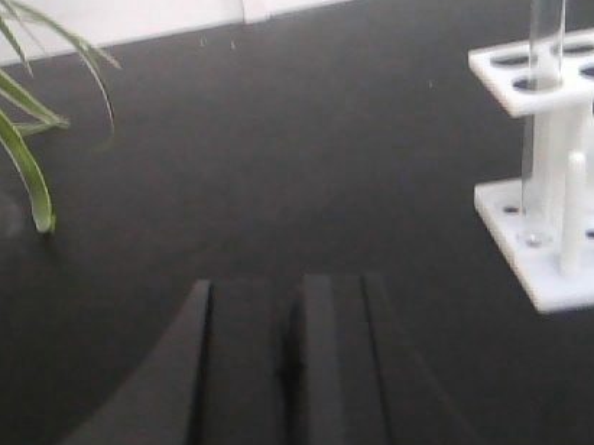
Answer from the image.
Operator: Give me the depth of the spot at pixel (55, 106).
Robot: That's 0.647 m.
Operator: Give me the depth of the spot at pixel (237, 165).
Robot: That's 0.509 m.
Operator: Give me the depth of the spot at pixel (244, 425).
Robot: That's 0.087 m.
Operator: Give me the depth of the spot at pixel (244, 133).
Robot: That's 0.549 m.
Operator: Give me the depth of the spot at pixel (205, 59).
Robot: That's 0.698 m.
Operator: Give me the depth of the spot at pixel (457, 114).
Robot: That's 0.532 m.
